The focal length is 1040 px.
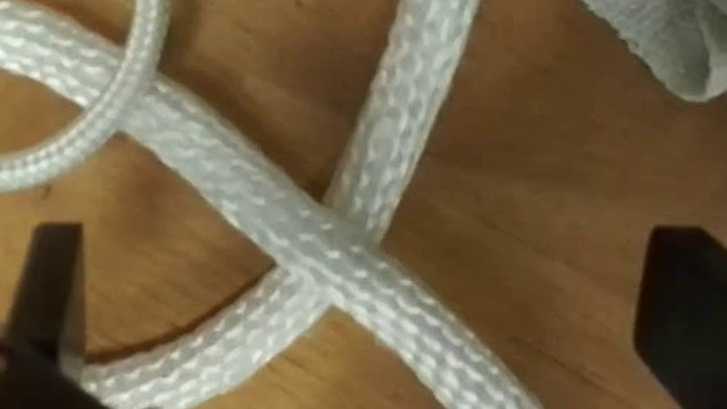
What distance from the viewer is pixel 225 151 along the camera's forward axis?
0.190 m

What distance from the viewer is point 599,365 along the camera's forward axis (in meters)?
0.222

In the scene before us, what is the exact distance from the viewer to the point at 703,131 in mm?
210

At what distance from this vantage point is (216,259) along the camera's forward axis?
0.211m

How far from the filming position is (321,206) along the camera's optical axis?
19.8cm

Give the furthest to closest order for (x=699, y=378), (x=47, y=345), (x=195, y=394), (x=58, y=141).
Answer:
(x=195, y=394)
(x=58, y=141)
(x=699, y=378)
(x=47, y=345)

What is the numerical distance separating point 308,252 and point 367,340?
30 millimetres

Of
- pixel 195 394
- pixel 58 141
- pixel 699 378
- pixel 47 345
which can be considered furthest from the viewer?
pixel 195 394

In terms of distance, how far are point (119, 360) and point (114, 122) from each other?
55 millimetres

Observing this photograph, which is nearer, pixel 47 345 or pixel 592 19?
pixel 47 345

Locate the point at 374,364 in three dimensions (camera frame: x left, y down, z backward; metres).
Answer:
(-0.001, 0.032, -0.219)

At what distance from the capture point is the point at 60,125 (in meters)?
0.201

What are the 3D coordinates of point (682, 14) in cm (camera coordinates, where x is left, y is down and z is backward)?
(-5.7, -3.5, -20.3)

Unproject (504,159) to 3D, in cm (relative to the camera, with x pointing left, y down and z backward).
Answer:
(-2.6, -0.9, -20.9)

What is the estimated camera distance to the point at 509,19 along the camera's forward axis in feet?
0.663

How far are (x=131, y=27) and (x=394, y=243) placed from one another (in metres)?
0.067

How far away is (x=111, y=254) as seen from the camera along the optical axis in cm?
21.0

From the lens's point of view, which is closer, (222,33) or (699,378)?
(699,378)

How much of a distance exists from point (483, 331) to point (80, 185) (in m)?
0.086

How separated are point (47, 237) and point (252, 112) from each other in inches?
2.71

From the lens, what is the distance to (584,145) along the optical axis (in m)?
0.210

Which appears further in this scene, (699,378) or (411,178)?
(411,178)

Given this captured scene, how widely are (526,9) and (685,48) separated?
3.0 cm
